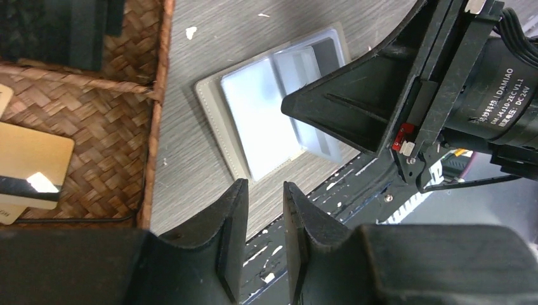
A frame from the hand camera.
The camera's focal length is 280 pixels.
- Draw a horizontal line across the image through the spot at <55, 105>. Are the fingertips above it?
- No.
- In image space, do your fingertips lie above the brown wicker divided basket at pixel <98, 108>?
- No.
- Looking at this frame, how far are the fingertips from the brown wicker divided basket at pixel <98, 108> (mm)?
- 142mm.
